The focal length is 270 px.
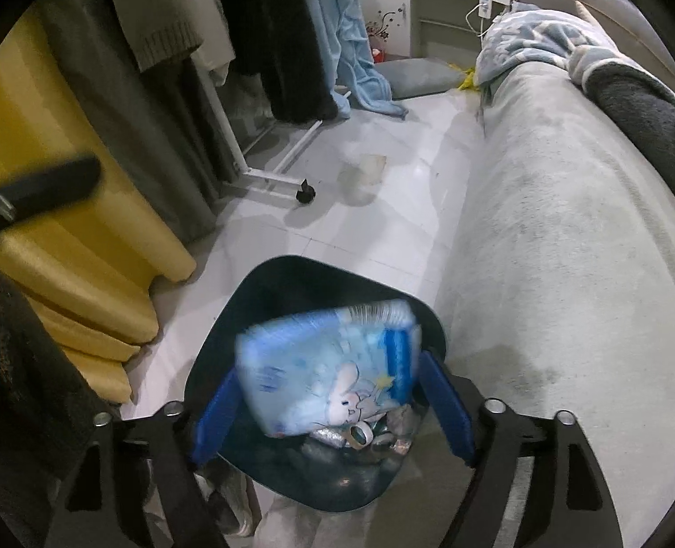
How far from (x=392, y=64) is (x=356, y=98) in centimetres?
33.4

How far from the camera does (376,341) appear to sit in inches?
3.57

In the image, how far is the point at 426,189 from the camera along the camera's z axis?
0.689 meters

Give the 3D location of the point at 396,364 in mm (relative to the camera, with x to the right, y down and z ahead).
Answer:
(21, 32, 91)

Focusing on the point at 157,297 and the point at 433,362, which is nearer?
the point at 433,362

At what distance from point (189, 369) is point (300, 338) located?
578 mm

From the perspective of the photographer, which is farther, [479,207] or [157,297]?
[157,297]

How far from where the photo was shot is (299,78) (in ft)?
1.115

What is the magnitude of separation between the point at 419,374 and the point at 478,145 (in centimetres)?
74.4

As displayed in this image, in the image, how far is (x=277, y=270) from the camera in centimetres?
29.6

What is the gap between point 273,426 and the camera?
8.5cm

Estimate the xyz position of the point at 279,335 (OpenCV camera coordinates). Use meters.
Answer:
(-0.018, 0.020, 0.084)

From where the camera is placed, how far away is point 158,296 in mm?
615

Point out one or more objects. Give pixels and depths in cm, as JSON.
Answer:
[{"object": "blue pack", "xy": [329, 371], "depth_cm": 8.7}, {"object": "bed", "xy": [555, 246], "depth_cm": 12.8}]

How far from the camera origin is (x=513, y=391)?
0.341 feet

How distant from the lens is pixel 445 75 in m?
0.930

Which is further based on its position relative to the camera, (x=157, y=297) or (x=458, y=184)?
(x=458, y=184)

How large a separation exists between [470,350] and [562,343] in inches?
3.09
